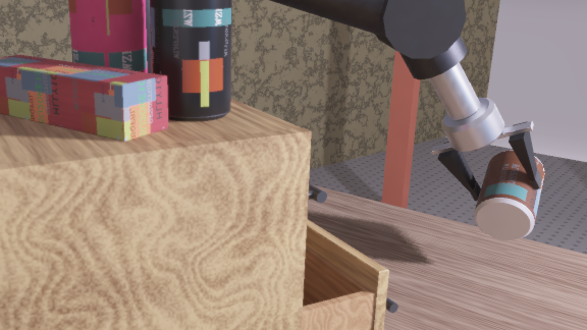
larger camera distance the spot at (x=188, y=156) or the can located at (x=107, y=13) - The can located at (x=107, y=13)
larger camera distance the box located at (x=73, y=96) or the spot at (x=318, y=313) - The spot at (x=318, y=313)
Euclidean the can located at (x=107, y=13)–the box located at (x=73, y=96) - 4in
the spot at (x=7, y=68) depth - 21in
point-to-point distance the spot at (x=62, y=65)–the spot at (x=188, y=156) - 6in
